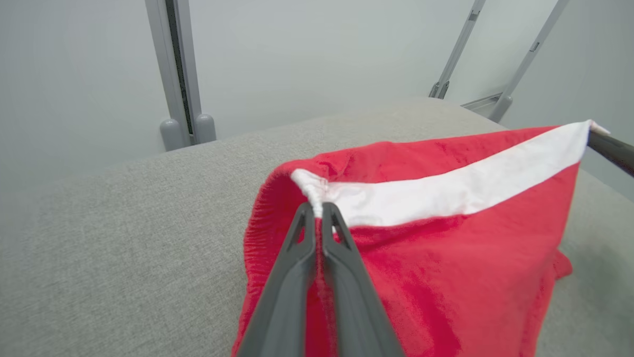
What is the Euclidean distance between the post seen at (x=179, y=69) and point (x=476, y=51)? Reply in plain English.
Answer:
That's roughly 118.8 cm.
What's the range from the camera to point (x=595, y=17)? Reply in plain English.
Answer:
Estimated at 77.6 cm.
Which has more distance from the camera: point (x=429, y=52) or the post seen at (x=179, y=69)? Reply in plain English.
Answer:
Point (x=429, y=52) is further away.
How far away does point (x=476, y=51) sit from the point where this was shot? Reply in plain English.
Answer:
111.7 cm or so.
